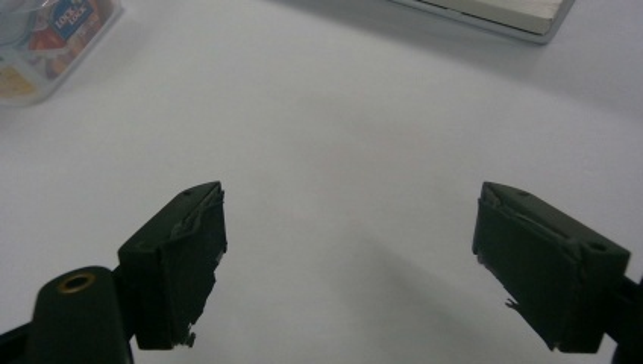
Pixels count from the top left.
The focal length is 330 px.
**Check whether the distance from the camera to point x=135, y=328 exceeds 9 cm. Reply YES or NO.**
NO

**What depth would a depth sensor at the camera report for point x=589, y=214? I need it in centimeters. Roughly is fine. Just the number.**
15

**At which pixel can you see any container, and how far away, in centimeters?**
x=44, y=38, 20 cm

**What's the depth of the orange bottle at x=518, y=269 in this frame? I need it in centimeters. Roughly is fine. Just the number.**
no orange bottle in view

